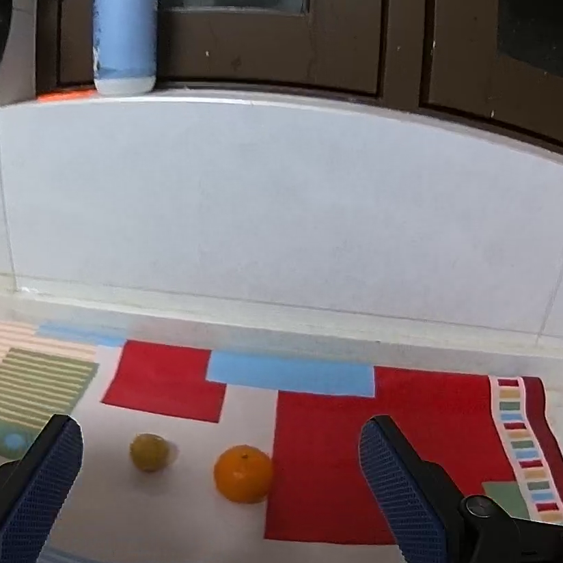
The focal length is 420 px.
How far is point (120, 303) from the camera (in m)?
0.43
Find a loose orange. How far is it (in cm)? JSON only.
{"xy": [244, 474], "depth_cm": 26.2}
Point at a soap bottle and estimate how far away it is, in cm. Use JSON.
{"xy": [124, 23], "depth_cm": 30.7}
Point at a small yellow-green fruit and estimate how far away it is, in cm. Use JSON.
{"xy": [150, 451], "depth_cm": 28.7}
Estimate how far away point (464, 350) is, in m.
0.38
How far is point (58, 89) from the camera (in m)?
0.40
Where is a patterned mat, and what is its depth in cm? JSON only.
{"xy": [318, 447], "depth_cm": 31.8}
